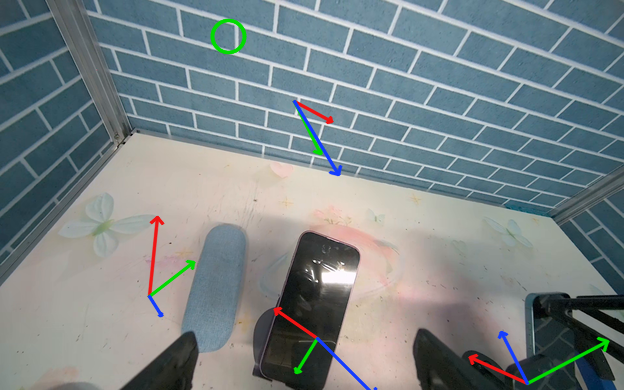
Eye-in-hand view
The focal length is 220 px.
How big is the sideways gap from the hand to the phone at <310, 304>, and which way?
Right 1.0 centimeters
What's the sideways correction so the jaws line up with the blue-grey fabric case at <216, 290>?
Left 10.8 centimeters
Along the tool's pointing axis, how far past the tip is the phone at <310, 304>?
10.4 centimeters
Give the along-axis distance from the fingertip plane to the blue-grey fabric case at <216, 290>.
14.9 centimeters
